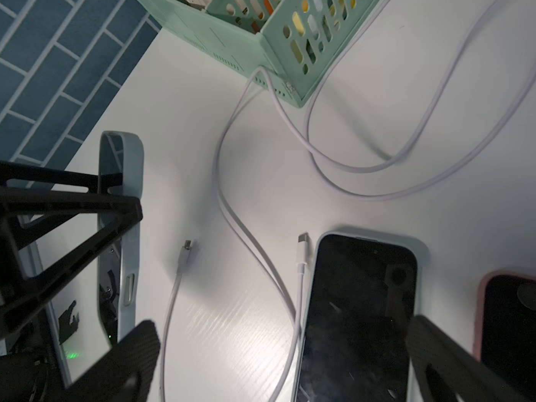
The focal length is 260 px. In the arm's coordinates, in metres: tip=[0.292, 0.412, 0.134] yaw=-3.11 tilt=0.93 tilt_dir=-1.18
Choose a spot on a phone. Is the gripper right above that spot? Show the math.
Phone: pixel (353, 366)
Where the gripper would land: (343, 310)
Error right in the image ≈ 0.003 m
Error up in the image ≈ -0.032 m
Image right, in the arm's axes = (cos(yaw), sin(yaw)) = (cos(-3.11), sin(-3.11)) = (-1.000, -0.032)
Image up, in the arm's axes = (-sin(yaw), cos(yaw)) = (0.032, -1.000)
Move = error right · image right + error up · image up = 0.003 · (-1.000, -0.032) + (-0.032) · (0.032, -1.000) = (-0.004, 0.032) m
Goal = tip + move = (0.292, 0.412) + (-0.004, 0.032) = (0.288, 0.444) m
Length of the move = √((-0.004)² + 0.032²) = 0.032 m
Lined up (within 0.02 m)? 0.032 ≥ 0.02, so no
